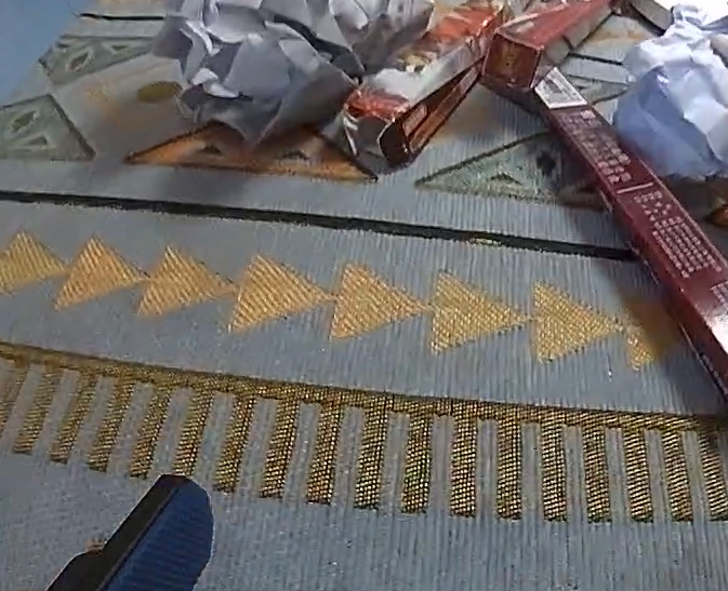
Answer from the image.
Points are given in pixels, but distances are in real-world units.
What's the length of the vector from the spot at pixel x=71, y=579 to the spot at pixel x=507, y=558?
Somewhere around 90mm.
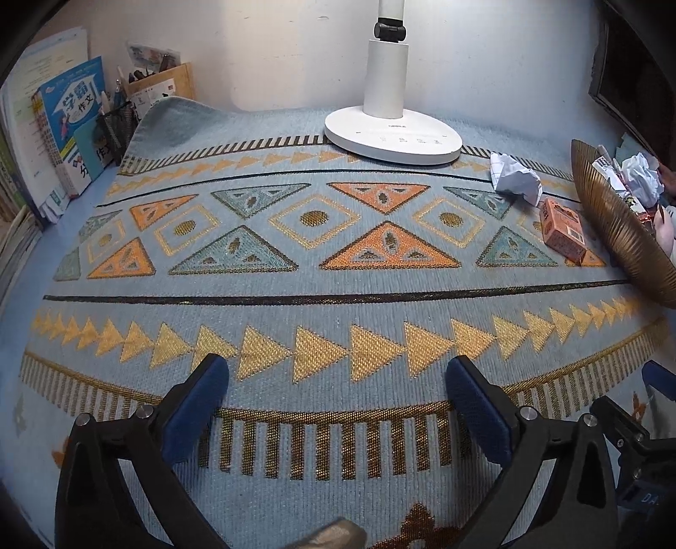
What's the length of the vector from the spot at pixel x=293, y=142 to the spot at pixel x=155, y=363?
Somewhere around 244mm.
